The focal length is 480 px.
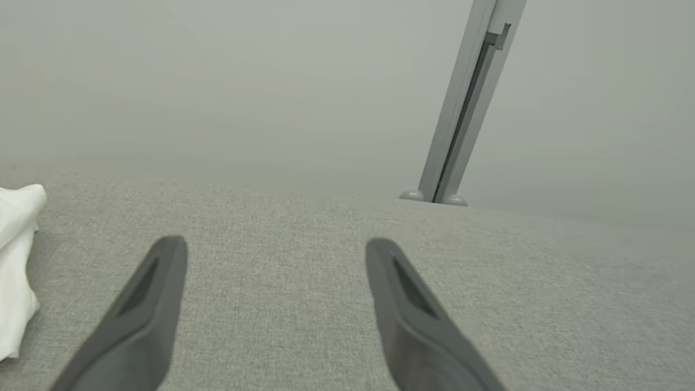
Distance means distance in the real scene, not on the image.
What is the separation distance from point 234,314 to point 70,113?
1.955 ft

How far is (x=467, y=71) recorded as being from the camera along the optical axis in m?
0.719

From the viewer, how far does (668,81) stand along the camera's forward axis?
73.9 centimetres

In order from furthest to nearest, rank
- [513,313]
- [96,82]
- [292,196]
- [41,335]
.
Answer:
1. [96,82]
2. [292,196]
3. [513,313]
4. [41,335]

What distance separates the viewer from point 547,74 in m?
0.726

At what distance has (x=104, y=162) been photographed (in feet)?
2.423

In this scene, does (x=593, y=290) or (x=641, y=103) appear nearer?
(x=593, y=290)

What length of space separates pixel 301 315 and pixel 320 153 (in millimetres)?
497

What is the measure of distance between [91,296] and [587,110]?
0.728 meters

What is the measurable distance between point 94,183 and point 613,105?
71.9cm

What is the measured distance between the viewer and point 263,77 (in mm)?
696

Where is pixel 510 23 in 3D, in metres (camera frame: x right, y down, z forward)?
(0.221, -0.234, 0.689)

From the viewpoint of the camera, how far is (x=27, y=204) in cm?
26.8

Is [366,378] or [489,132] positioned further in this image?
[489,132]

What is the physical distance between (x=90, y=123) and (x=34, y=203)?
1.629 feet

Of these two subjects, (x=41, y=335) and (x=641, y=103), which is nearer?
(x=41, y=335)

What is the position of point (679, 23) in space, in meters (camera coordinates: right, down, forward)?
(0.453, -0.235, 0.703)

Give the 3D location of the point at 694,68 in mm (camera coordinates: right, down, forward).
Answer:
(493, -181, 733)

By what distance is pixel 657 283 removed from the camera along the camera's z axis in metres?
0.393

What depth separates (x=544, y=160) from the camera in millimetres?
790

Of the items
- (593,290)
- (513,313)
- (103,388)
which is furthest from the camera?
(593,290)

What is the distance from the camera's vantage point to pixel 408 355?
0.080m

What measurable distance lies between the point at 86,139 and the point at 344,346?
2.098 ft
